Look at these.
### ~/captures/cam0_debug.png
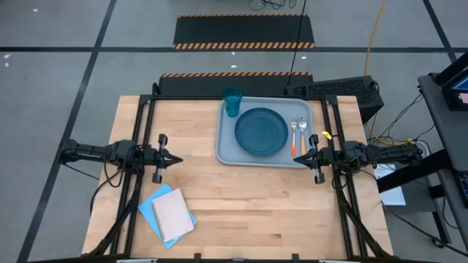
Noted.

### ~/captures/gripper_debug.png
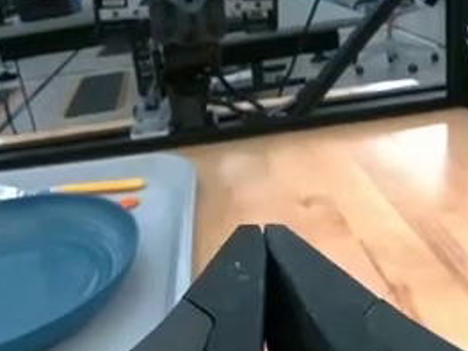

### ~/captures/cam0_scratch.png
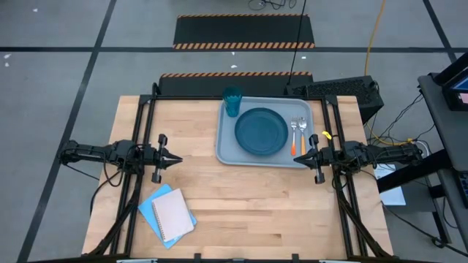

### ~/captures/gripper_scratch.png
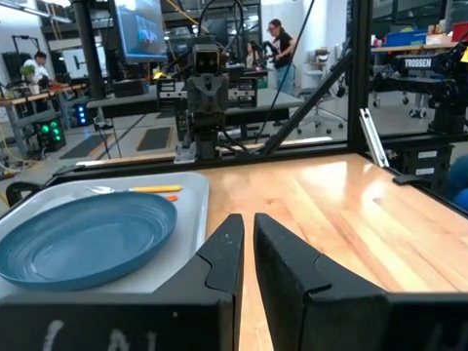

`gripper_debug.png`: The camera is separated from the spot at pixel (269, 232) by 10.3 cm.
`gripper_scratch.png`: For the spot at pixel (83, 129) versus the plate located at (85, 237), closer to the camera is the plate located at (85, 237).
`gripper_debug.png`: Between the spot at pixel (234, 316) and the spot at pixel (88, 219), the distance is 48.1 cm.
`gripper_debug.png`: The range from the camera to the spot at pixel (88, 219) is 53.1 cm.
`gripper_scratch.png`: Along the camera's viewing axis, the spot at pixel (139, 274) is 38.8 cm out.
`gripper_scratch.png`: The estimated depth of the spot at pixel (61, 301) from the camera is 3.4 cm.
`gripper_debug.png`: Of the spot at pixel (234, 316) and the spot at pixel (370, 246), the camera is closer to the spot at pixel (234, 316).
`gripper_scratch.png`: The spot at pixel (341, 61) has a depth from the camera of 70.9 cm.
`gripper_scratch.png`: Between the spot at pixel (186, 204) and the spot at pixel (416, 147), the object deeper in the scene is the spot at pixel (416, 147).
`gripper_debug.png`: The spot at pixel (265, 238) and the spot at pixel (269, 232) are 0.4 cm apart.
